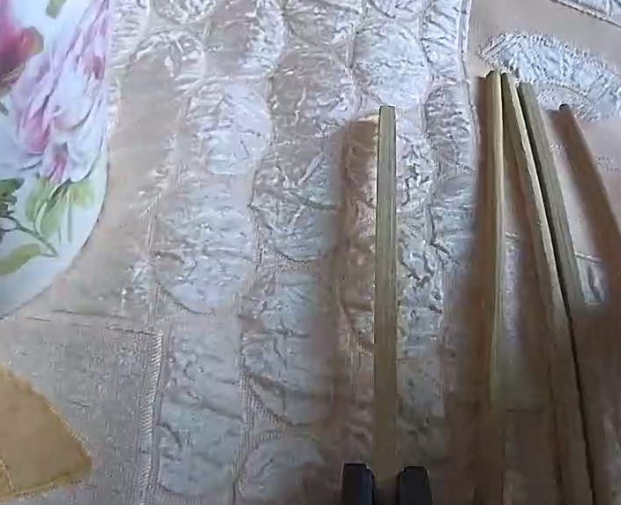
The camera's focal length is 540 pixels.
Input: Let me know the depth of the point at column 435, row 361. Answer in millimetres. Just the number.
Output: 140
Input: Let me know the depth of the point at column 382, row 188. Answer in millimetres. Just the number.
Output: 168
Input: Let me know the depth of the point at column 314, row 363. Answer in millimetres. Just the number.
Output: 136
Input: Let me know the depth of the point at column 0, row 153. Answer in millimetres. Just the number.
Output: 94
